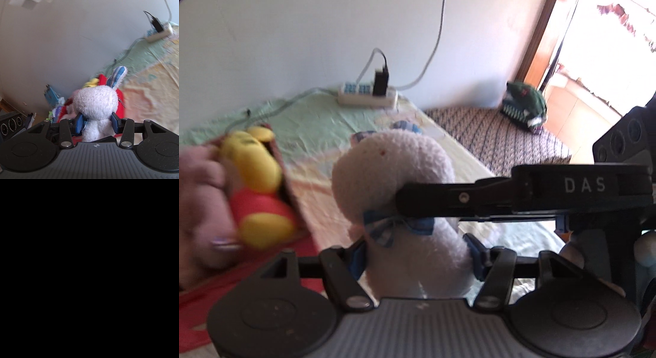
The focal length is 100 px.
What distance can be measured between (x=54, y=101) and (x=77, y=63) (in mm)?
547

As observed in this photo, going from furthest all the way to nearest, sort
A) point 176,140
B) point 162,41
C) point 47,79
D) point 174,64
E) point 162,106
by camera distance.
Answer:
point 47,79, point 162,41, point 174,64, point 162,106, point 176,140

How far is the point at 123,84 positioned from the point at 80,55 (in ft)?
1.485

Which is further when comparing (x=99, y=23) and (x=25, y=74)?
(x=25, y=74)

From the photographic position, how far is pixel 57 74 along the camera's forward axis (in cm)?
96.2

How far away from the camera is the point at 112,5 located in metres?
0.449

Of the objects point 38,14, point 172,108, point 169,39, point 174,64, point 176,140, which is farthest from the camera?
point 38,14

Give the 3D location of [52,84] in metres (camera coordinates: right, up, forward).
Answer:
(-0.412, 0.049, 1.089)

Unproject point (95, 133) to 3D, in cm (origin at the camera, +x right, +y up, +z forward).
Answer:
(0.7, -5.6, 12.2)

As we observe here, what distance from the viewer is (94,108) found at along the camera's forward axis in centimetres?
12.3

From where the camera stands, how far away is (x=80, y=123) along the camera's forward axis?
0.373 ft

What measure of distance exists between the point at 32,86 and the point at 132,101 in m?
1.269

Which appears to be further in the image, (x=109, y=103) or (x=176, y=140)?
(x=109, y=103)

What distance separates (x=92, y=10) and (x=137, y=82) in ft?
1.688

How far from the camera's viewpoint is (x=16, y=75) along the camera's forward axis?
1144 millimetres

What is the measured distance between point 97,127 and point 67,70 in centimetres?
83.3

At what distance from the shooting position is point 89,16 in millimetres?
534

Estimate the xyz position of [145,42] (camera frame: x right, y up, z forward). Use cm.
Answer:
(31.2, 26.8, 47.7)

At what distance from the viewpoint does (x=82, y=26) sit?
593 mm

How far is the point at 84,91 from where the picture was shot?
139mm

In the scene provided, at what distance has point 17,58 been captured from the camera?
0.921 meters

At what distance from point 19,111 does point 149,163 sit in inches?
116.00

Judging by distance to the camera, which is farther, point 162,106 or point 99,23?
point 99,23
